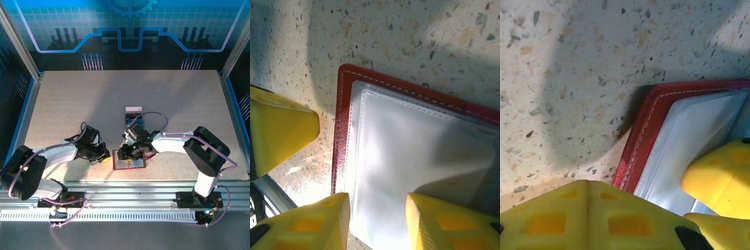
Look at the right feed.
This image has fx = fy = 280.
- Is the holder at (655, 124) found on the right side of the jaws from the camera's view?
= Yes
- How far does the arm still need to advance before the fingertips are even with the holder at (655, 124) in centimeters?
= 1.8
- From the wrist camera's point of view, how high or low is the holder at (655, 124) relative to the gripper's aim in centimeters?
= up: 1.7
